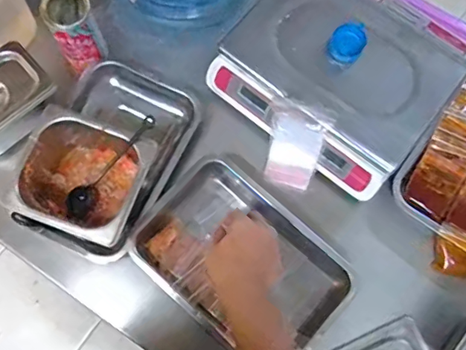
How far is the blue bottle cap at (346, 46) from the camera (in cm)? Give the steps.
Opposite edges: (346, 22), (346, 65)
Physical size ≈ 6.6 cm
Size in the image = 65 − 22 = 43 px
Focal length ≈ 480 px
Depth = focal length × physical size ÷ size in the image = 480 × 6.6 ÷ 43 = 73.7 cm
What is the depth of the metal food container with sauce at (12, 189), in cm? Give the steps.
Opposite edges: (21, 151), (135, 199)
Physical size ≈ 18.3 cm
Size in the image = √((135 − 21)² + (199 − 151)²) = 124 px
Depth = focal length × physical size ÷ size in the image = 480 × 18.3 ÷ 124 = 70.8 cm
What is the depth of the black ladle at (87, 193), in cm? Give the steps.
Opposite edges: (155, 122), (66, 211)
Physical size ≈ 18.9 cm
Size in the image = √((155 − 66)² + (211 − 122)²) = 126 px
Depth = focal length × physical size ÷ size in the image = 480 × 18.9 ÷ 126 = 72.0 cm
